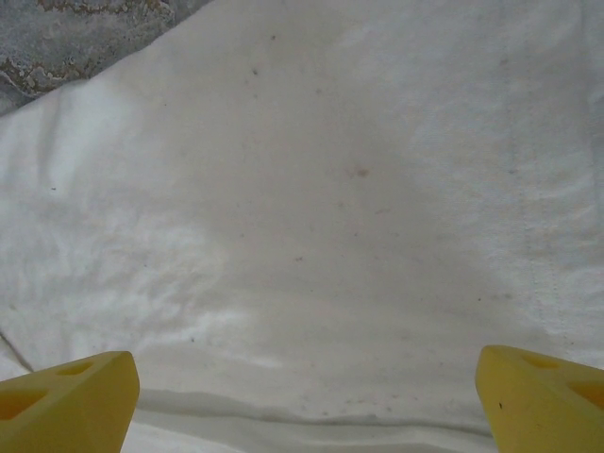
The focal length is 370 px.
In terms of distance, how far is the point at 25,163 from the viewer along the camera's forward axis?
0.23 m

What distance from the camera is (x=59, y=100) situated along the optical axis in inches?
7.75

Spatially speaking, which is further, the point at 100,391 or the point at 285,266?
the point at 285,266

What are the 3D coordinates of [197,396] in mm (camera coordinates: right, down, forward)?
(-71, 115, 247)

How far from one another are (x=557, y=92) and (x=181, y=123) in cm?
14.8

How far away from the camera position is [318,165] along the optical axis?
0.504ft

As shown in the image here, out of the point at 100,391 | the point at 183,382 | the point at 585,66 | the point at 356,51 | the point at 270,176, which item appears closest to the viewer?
the point at 100,391

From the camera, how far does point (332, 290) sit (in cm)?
17.4

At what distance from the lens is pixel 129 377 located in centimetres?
9.1

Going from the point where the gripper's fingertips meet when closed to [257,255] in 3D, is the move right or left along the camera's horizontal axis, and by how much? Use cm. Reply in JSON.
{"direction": "left", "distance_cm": 2.4}

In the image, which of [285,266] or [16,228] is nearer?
[285,266]

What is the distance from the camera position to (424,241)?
0.15 m

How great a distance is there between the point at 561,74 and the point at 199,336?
21.3 cm

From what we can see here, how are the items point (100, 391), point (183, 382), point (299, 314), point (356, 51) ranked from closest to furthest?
1. point (100, 391)
2. point (356, 51)
3. point (299, 314)
4. point (183, 382)

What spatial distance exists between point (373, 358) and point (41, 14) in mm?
235

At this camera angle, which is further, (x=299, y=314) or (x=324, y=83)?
(x=299, y=314)

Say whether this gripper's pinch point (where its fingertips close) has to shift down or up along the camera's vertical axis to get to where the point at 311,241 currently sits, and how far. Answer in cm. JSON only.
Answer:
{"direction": "up", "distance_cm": 2.9}

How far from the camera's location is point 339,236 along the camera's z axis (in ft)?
0.53

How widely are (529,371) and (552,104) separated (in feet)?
0.28

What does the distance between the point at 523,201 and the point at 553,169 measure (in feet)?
0.04

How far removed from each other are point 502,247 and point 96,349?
0.28 m

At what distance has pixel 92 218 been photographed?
221mm

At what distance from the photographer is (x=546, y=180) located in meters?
0.12

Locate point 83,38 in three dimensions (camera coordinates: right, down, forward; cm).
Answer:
(-10.6, -9.1, 17.6)

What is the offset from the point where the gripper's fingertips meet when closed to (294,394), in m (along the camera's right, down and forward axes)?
(-0.006, 0.060, 0.116)

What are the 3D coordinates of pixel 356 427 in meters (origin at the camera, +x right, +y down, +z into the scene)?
(0.029, 0.110, 0.200)

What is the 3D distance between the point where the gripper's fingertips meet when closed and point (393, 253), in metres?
0.08
